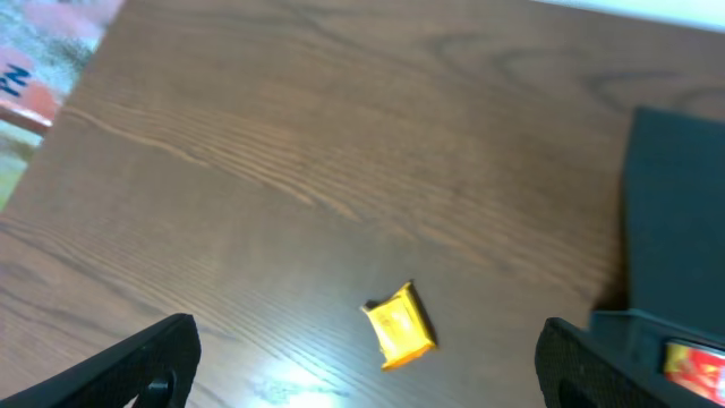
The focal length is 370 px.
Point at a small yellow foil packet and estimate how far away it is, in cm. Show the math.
Location: (397, 319)
Opposite edges: (386, 300), (410, 360)
Size in pixels = √((410 − 386)² + (360 − 300)²) = 65 px
Actual size ≈ 6.4 cm
Depth = focal length × actual size ÷ size in pixels = 370 × 6.4 ÷ 65 = 36.4 cm
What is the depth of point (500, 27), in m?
0.472
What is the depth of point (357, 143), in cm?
46.6
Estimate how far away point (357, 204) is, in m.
0.446
